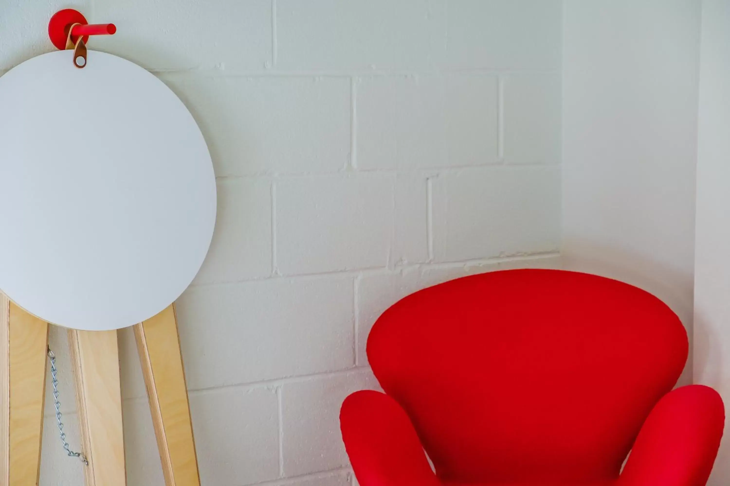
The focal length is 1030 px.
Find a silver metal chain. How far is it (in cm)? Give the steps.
Position in the image: (58, 412)
Edges: (48, 349), (85, 464)
Span in the image = sqrt((85 - 48)**2 + (464 - 349)**2) = 121 px
True span ~ 23.5 cm
Depth = focal length * true span / span in the image = 1030 * 23.5 / 121 = 200.0 cm
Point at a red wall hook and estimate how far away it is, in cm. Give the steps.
Position in the image: (78, 30)
Edges: (48, 28), (116, 28)
Span in the image = 116 - 48 = 68 px
True span ~ 12.9 cm
Depth = focal length * true span / span in the image = 1030 * 12.9 / 68 = 195.4 cm
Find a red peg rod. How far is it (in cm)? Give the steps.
Position in the image: (93, 30)
Edges: (71, 31), (116, 28)
Span in the image = sqrt((116 - 71)**2 + (31 - 28)**2) = 45 px
True span ~ 8.4 cm
Depth = focal length * true span / span in the image = 1030 * 8.4 / 45 = 192.3 cm
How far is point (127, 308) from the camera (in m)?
1.992
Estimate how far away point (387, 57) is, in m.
2.282
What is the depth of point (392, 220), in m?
2.316
